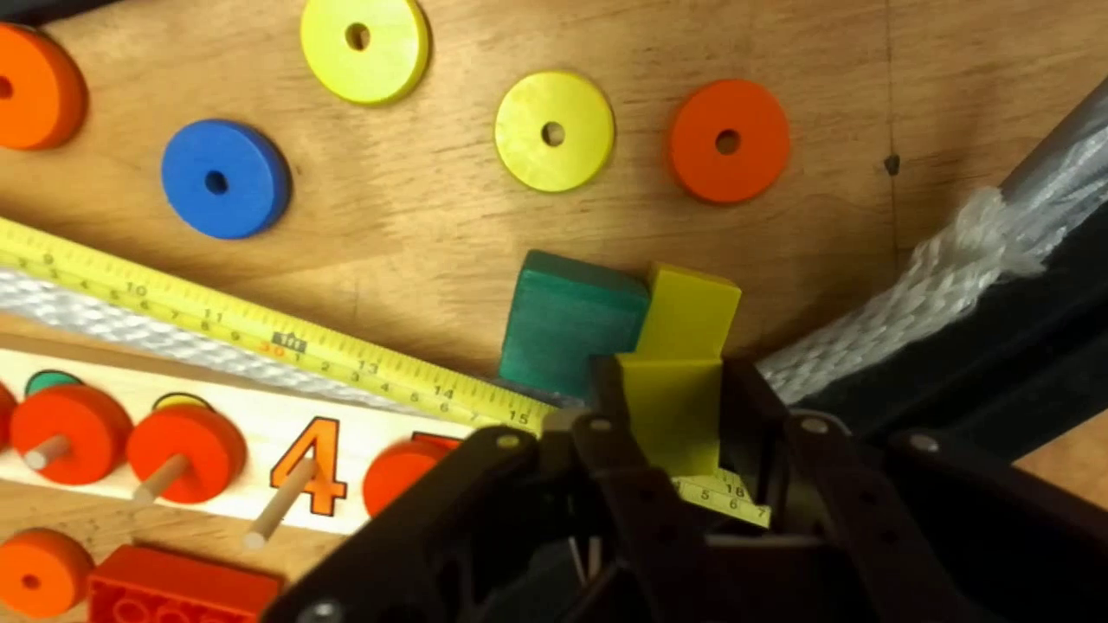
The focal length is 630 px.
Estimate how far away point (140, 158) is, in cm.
21.1
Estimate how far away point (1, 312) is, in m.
0.226
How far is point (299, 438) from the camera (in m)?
0.227
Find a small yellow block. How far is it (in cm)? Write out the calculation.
Pixel: (694, 297)
Edges: (648, 308), (731, 323)
Span in the image = √((731 - 648)² + (323 - 308)²) = 84 px
True span ≈ 2.6 cm
Depth = focal length × true span / span in the image = 630 × 2.6 / 84 = 19.5 cm
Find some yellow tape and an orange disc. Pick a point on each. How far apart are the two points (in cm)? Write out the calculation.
Yellow tape: at (447, 394), depth ≈ 20.4 cm
Orange disc: at (729, 132), depth ≈ 19.4 cm
Offset in the image plane ≈ 12.0 cm
Depth offset = 20.4 - 19.4 = 1.0 cm
Distance = √(offset in the image plane² + depth offset²) = √(12.0² + 1.0²) = 12.0 cm
